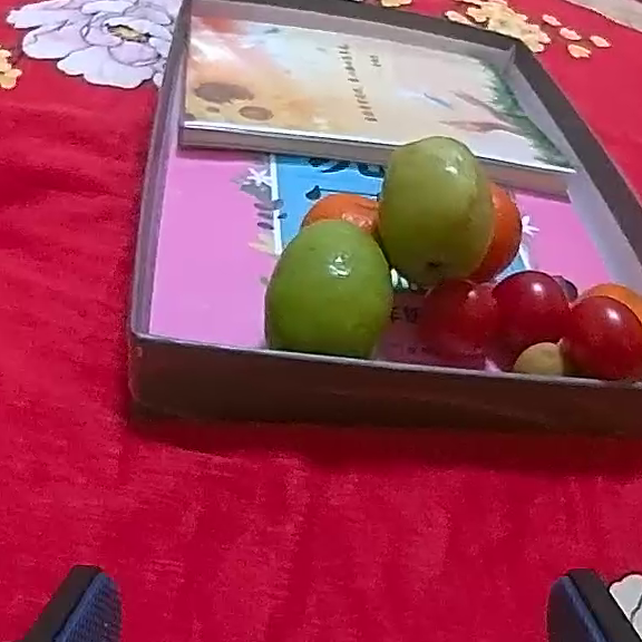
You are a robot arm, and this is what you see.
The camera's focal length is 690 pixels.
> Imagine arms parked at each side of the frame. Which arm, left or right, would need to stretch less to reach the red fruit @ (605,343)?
right
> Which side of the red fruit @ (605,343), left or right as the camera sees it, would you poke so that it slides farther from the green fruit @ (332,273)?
left
